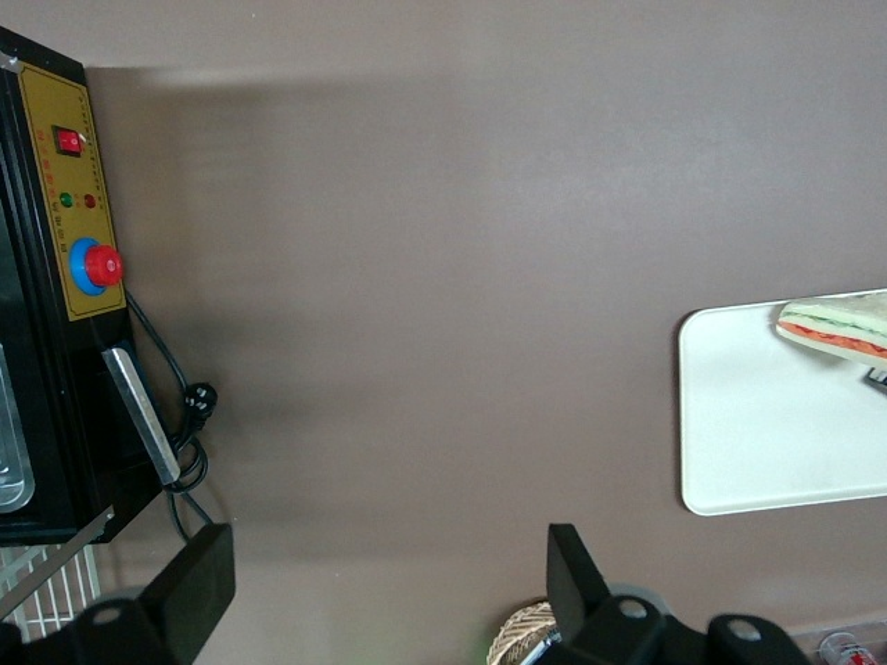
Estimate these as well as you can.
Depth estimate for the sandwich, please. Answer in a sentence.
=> The sandwich is at a depth of 54.0 cm.
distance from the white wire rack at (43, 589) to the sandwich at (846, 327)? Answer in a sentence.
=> In the real scene, the white wire rack at (43, 589) and the sandwich at (846, 327) are separated by 92.8 cm, point to point.
